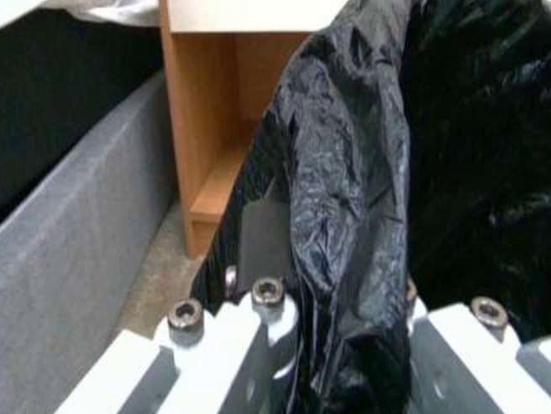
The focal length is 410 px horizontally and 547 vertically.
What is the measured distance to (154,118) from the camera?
67.6 cm

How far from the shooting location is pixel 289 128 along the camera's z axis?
12.3 centimetres

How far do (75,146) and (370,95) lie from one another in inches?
19.34

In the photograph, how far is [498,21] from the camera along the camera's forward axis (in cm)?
16.5

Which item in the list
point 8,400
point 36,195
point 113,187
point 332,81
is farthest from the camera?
point 113,187

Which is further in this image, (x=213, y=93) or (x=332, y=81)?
(x=213, y=93)

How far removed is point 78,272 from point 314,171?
44.0 centimetres

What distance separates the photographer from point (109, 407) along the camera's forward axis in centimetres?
7.2

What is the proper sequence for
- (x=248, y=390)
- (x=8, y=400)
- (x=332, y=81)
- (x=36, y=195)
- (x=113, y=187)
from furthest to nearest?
(x=113, y=187)
(x=36, y=195)
(x=8, y=400)
(x=332, y=81)
(x=248, y=390)

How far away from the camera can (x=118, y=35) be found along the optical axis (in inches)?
22.95

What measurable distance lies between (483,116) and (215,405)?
16.6 cm

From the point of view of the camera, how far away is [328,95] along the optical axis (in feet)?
0.405

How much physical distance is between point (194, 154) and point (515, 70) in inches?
19.98

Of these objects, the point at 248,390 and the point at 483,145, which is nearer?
the point at 248,390

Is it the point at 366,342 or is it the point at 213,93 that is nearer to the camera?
the point at 366,342

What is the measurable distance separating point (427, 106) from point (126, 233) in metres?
0.495

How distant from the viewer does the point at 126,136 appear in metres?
0.589

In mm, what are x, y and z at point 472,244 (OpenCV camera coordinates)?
(100, 14, 210)

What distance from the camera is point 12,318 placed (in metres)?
0.379

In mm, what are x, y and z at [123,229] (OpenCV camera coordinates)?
(-214, 23, 575)

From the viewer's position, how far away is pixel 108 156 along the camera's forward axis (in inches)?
21.21

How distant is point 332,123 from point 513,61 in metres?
0.108

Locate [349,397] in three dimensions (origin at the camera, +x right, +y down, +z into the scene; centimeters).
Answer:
(1.6, 3.1, 8.9)
